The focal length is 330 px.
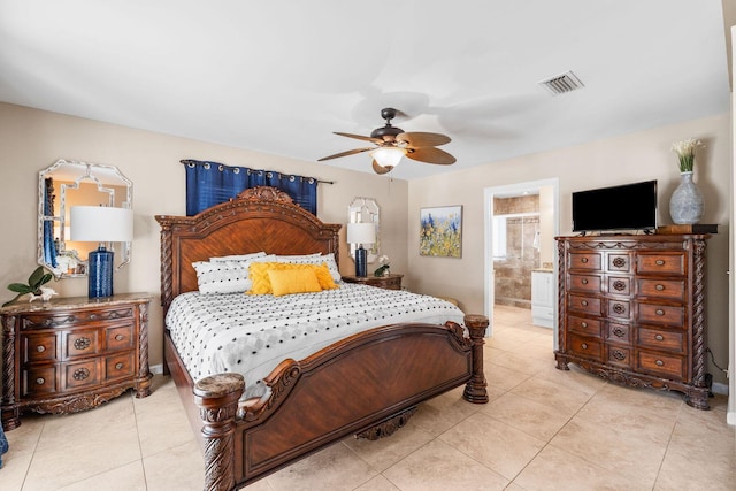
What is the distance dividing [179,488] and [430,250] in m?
4.37

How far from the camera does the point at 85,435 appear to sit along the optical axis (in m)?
2.27

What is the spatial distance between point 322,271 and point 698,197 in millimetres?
3476

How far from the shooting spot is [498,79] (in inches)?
91.4

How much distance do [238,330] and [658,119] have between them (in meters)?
4.00

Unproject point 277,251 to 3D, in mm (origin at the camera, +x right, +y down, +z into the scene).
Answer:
(-1101, 70, 3979)

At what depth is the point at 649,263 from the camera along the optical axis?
2.90 metres

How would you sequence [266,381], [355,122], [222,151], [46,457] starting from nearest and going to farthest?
1. [266,381]
2. [46,457]
3. [355,122]
4. [222,151]

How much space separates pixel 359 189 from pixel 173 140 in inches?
99.2

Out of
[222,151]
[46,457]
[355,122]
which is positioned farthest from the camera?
[222,151]

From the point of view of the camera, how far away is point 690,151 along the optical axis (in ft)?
9.34

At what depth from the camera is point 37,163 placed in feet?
9.29

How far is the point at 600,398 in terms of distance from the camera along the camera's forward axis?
111 inches

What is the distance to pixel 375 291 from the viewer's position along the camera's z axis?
3.24 m

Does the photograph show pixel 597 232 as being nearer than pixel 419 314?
No

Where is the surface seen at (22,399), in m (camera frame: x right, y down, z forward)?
(-2.50, 1.12, 2.37)

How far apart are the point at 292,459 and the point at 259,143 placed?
322 cm

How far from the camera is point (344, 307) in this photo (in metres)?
2.38

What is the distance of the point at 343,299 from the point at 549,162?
313 centimetres

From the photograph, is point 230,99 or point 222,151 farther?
point 222,151

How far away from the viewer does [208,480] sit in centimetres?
141

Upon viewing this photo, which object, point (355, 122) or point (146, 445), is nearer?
point (146, 445)

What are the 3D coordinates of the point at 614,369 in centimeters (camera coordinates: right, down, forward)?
(230, 116, 305)
